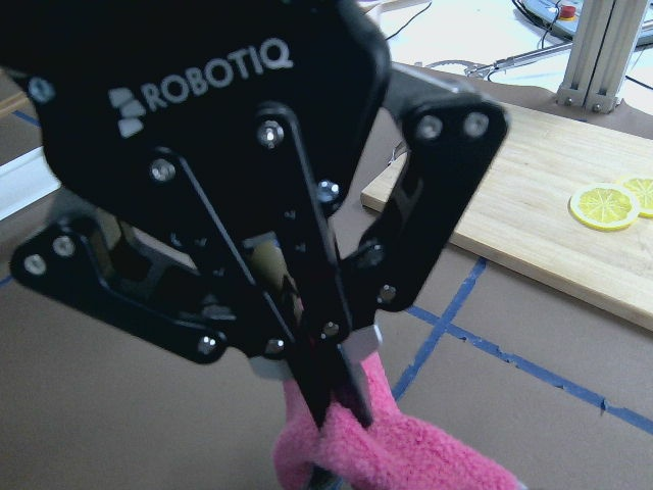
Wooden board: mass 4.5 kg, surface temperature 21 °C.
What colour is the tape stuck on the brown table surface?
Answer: Blue
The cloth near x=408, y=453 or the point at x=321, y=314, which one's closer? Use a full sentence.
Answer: Of the point at x=321, y=314 and the cloth near x=408, y=453, the shallower in depth is the point at x=321, y=314.
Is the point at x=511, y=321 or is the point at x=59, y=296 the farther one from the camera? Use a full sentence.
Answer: Between the point at x=511, y=321 and the point at x=59, y=296, the greater distance from the camera belongs to the point at x=511, y=321.
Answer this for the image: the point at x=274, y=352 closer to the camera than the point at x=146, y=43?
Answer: No.
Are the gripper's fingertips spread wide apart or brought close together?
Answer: Close together
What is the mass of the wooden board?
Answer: 4.5 kg
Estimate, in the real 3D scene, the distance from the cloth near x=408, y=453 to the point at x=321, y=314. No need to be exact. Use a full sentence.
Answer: The 3D distance between the cloth near x=408, y=453 and the point at x=321, y=314 comes to 63 millimetres.
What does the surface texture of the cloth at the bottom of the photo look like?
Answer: The cloth looks soft and fuzzy, like terry towelling.
